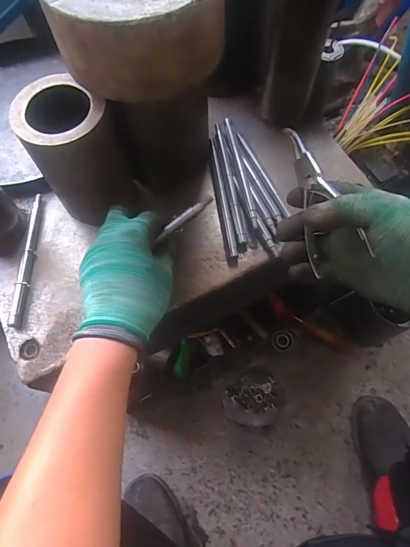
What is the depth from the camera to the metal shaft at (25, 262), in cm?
42.4
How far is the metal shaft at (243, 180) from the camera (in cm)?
45.4
